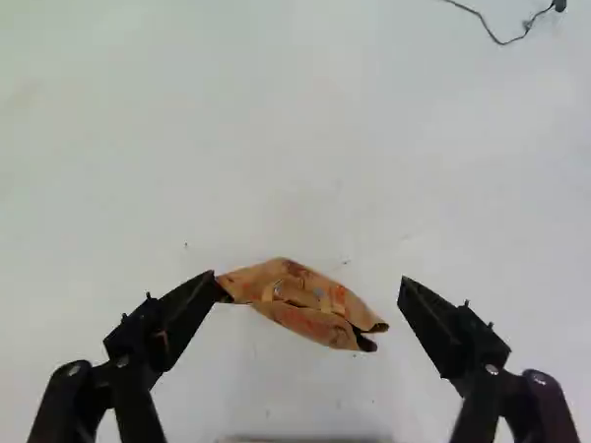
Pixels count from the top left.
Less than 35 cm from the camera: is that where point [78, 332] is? no
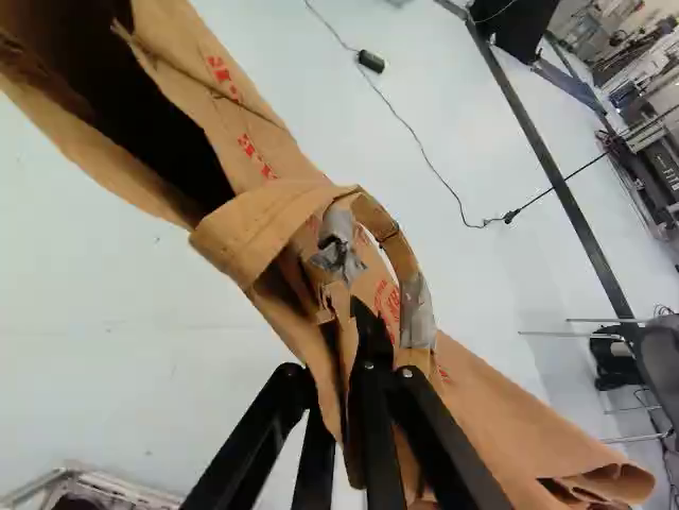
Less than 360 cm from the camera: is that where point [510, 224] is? yes
